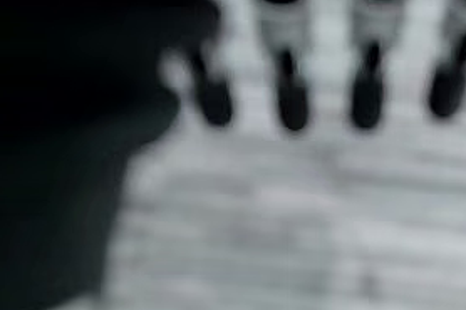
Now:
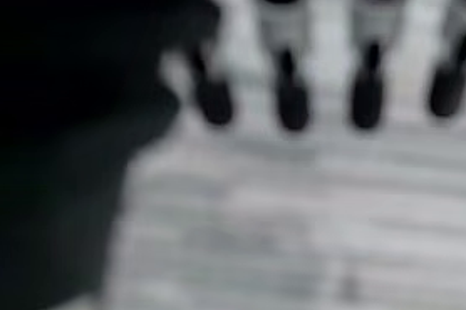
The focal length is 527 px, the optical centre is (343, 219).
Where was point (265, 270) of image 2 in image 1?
[287, 267]
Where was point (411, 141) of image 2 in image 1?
[432, 139]
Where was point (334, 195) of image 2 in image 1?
[355, 192]
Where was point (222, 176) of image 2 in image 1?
[244, 173]
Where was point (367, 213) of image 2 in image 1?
[388, 211]
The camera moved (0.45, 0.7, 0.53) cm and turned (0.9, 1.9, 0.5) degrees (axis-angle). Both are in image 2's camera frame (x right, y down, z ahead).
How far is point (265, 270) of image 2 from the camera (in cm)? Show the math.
Same point in image 1: (287, 267)
Lens distortion: small
With the camera's turn undone = (287, 267) rotated by (-0.9, -1.9, -0.5) degrees = (270, 276)
Disparity in y = 276 - 270 = 6 px, too small to triangulate
Depth ≈ 62.8 cm
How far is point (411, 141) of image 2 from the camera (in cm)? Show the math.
Same point in image 1: (432, 139)
Lens distortion: small
With the camera's turn undone = (432, 139) rotated by (-0.9, -1.9, -0.5) degrees = (413, 147)
Disparity in y = 147 - 141 = 6 px, too small to triangulate
Depth ≈ 72.6 cm
